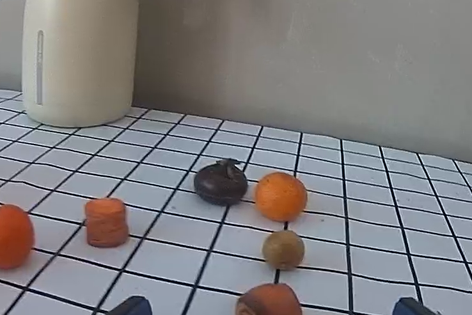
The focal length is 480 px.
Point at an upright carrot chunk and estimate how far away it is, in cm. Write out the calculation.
Pixel: (105, 221)
Edge pixels: (104, 197), (108, 248)
Size in pixels = sqrt((108 - 104)^2 + (248 - 197)^2) = 51 px
Actual size ≈ 3.4 cm
Depth = focal length * actual size / size in pixels = 480 * 3.4 / 51 = 32.0 cm
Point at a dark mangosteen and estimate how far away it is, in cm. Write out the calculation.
Pixel: (220, 183)
Edge pixels: (196, 195), (245, 174)
Size in pixels = sqrt((245 - 196)^2 + (195 - 174)^2) = 53 px
Actual size ≈ 4.2 cm
Depth = focal length * actual size / size in pixels = 480 * 4.2 / 53 = 38.0 cm
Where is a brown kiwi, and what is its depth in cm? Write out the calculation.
Pixel: (283, 248)
Edge pixels: (261, 250), (304, 250)
Size in pixels = 304 - 261 = 43 px
Actual size ≈ 2.7 cm
Depth = focal length * actual size / size in pixels = 480 * 2.7 / 43 = 30.1 cm
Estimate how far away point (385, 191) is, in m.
0.46
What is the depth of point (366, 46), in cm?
55.6
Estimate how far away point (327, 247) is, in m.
0.35
